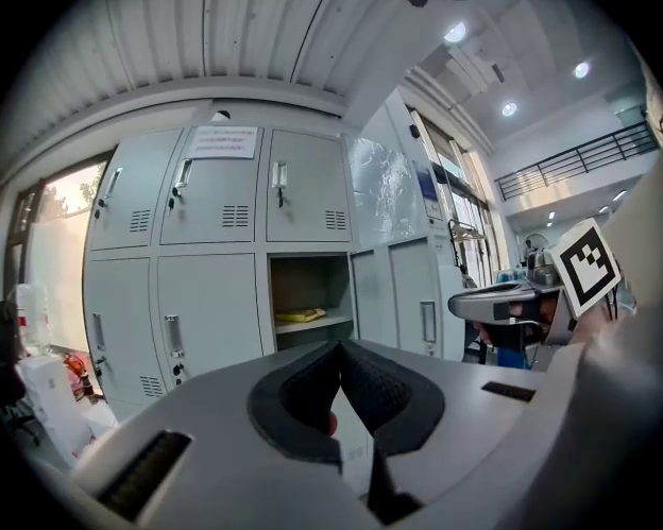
Estimate the camera's range to the spot at column 367, row 404. Answer: 74 mm
I wonder if the spot at column 287, row 218 is further away from the camera than the spot at column 357, row 161. Answer: no
Nearer to camera: the spot at column 235, row 274, or the spot at column 370, row 142? Answer: the spot at column 235, row 274
the depth at the spot at column 364, row 327? Answer: 453 mm
Give me the depth of the spot at column 269, row 332. Answer: 370 mm
Give me the direct distance from the spot at column 357, row 161 to the spot at column 287, row 218. Answer: 437 mm
Estimate the true distance between the spot at column 370, row 142 and the spot at column 269, row 332. Answer: 908 mm
